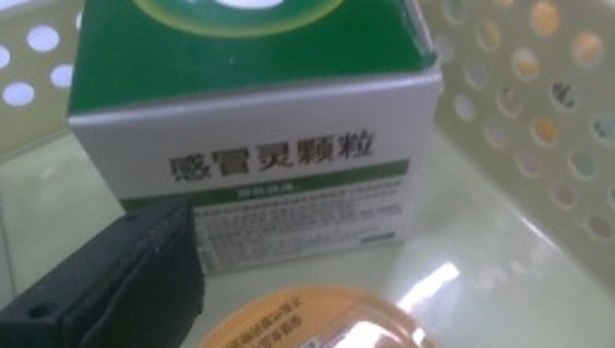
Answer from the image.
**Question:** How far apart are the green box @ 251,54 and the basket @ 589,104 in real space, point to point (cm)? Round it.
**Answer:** 9 cm

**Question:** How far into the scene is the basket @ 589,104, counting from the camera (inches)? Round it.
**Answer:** 5 in

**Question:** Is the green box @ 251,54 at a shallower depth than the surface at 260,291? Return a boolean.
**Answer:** true

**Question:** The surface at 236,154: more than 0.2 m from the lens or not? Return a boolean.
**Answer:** false

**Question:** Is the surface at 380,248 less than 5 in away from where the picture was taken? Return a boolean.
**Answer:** false

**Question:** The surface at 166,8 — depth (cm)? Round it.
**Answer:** 12 cm

